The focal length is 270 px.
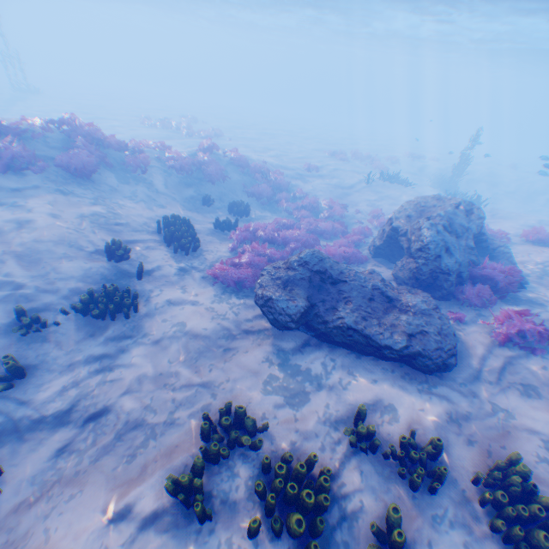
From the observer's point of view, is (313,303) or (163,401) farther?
(313,303)

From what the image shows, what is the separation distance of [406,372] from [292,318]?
289 centimetres

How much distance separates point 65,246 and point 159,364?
4.77 m

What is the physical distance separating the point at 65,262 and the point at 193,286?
349cm

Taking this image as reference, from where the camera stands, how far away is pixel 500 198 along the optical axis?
27969 mm

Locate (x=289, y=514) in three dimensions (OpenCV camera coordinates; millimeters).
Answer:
(221, 3524, 4035)

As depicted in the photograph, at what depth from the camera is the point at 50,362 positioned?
6.12 m

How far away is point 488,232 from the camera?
1303 cm

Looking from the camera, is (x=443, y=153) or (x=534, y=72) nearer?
(x=443, y=153)

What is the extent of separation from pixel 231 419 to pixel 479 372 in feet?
18.3

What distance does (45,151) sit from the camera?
10719mm

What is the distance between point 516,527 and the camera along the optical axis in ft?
12.3

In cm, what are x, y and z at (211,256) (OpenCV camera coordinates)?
(-234, -65, 1020)

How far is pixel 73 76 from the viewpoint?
6047cm

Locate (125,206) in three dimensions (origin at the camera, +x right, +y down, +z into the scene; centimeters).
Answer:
(-610, -279, 1124)

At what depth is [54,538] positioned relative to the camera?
409 centimetres

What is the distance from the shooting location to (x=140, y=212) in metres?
11.4

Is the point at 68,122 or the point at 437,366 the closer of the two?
the point at 437,366

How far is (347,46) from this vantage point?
55.7m

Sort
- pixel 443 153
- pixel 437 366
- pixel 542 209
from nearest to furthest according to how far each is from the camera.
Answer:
1. pixel 437 366
2. pixel 542 209
3. pixel 443 153

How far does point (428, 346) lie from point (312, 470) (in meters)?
3.55

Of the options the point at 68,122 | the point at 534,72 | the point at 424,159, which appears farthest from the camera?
the point at 534,72

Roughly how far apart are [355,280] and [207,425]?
485 centimetres
